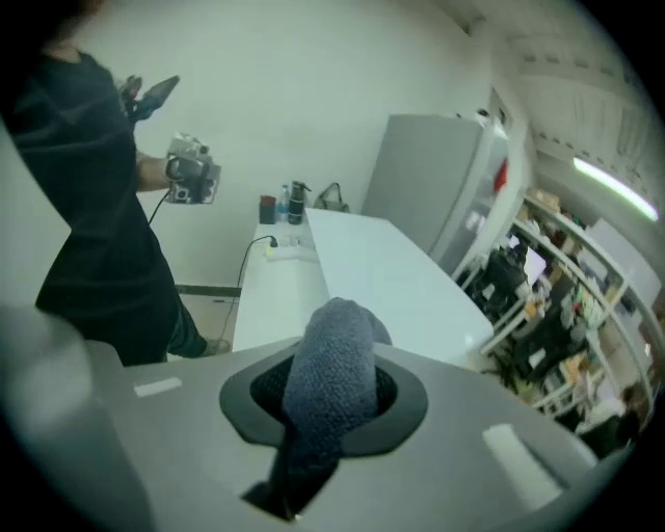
**Question:** Distance from camera to the surface at x=446, y=214 minus distance to the surface at x=395, y=301: what is it? Measure in cm. No need to be exact. Just the number.
**Answer:** 31

**Question:** Which is nearer to the camera, would you say: the surface at x=360, y=210 or the surface at x=288, y=143?
**Answer:** surface at x=288, y=143

**Question:** how far away is the surface at x=405, y=320 from the camera in this shot
Measure in cm. No need to be exact. Just the number.
**Answer:** 19

**Question:** What's the 3D distance the surface at x=329, y=144 to the surface at x=360, y=210? Measure in cm. No need to be exact. Just the number.
**Answer:** 47

**Question:** What's the range from the camera to the surface at x=329, y=144? Measure in cm. No need to be exact. Just the number.
**Answer:** 78

**Question:** How far are the surface at x=395, y=301 and the surface at x=288, y=143 from each other? Measure in cm. No need to be exact. Just the number.
**Answer:** 94

